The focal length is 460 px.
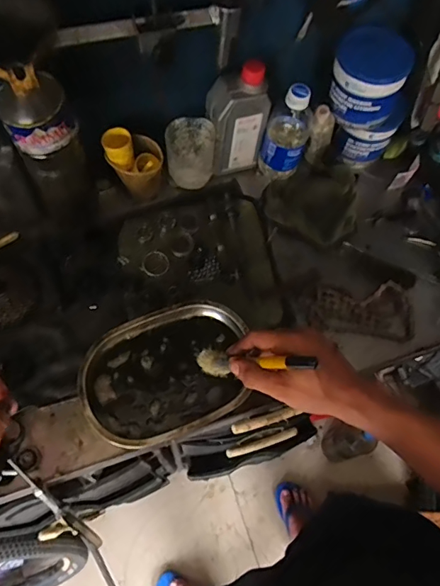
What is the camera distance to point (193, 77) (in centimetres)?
64.0

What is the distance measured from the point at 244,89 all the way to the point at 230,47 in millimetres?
58

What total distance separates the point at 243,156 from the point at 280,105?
9.5 centimetres

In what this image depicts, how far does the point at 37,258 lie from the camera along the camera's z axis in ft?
2.185

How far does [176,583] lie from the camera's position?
1216mm

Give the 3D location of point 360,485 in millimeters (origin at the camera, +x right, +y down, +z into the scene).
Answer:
(406, 553, 1333)

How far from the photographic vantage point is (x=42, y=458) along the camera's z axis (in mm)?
558

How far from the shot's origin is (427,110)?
0.713m

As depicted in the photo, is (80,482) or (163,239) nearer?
(80,482)

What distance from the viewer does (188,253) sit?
0.671 m

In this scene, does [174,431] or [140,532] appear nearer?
[174,431]

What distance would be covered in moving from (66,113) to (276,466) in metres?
1.161

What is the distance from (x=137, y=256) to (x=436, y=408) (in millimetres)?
1068

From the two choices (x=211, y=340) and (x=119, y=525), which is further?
(x=119, y=525)

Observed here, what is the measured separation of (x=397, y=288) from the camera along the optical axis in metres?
0.657

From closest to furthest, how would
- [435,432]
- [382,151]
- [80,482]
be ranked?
[435,432]
[80,482]
[382,151]

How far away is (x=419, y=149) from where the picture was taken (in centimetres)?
72.8

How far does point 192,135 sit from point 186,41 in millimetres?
128

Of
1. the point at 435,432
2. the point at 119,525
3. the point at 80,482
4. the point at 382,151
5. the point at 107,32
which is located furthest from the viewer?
the point at 119,525

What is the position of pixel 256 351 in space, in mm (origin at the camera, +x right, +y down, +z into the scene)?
(39, 64, 501)

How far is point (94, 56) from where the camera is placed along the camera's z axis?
60.2 cm

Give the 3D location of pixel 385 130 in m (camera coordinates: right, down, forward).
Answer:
(0.251, -0.248, 0.703)

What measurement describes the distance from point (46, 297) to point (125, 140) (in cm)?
24.3
